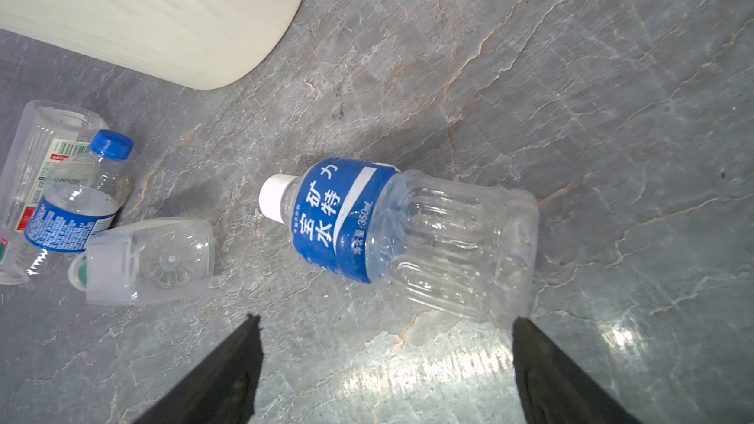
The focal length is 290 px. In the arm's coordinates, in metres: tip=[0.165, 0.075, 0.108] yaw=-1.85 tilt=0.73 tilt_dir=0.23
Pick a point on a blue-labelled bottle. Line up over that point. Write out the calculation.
Blue-labelled bottle: pixel (443, 238)
Where the gripper would land: (446, 277)
Gap right in the picture: about 0.000 m
Gap up in the picture: about 0.022 m
Picture right, in the arm's axes = (cos(yaw), sin(yaw)) = (cos(-1.85), sin(-1.85)) = (-0.276, -0.961)
Picture up, in the arm's axes = (-sin(yaw), cos(yaw)) = (0.961, -0.276)
Move = gap right * picture right + gap up * picture up = 0.000 * (-0.276, -0.961) + 0.022 * (0.961, -0.276) = (0.021, -0.006) m
New position = tip + move = (0.165, 0.075) + (0.021, -0.006) = (0.186, 0.069) m
Length of the move = sqrt(0.021^2 + (-0.006)^2) = 0.022 m
Lined up before the move (within 0.02 m)? 0.022 >= 0.02, so no
